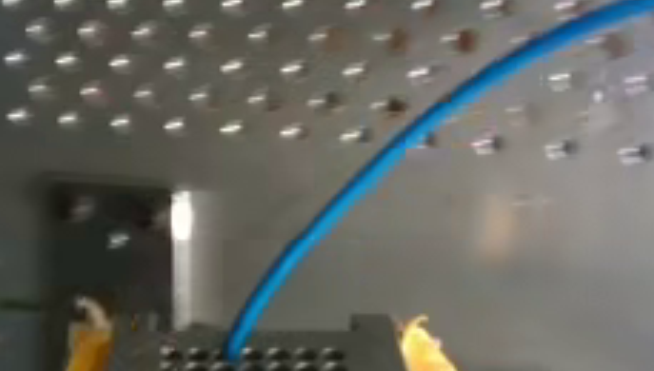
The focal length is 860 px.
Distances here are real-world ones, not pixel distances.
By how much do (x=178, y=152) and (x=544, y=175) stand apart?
0.116 meters

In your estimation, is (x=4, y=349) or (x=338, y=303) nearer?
(x=338, y=303)

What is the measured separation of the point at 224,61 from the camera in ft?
0.915

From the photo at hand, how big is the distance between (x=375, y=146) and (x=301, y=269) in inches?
1.84

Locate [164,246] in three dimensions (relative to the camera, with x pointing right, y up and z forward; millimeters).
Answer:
(-55, -21, 286)

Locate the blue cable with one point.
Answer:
(486,75)

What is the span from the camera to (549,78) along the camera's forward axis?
26.0cm

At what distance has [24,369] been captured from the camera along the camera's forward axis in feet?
1.003

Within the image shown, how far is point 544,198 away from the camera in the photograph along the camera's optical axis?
0.263 metres

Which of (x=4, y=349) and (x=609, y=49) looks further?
(x=4, y=349)

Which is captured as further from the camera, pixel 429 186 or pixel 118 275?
pixel 118 275

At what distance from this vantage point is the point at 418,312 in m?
0.274

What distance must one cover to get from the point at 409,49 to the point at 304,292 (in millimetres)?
84

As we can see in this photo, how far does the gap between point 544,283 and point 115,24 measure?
0.160 m

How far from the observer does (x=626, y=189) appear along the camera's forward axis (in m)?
0.259

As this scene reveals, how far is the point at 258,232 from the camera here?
0.283 metres

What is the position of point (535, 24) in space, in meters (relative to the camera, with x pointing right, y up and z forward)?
(0.059, 0.046, 0.259)

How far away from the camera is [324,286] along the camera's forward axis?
11.01 inches
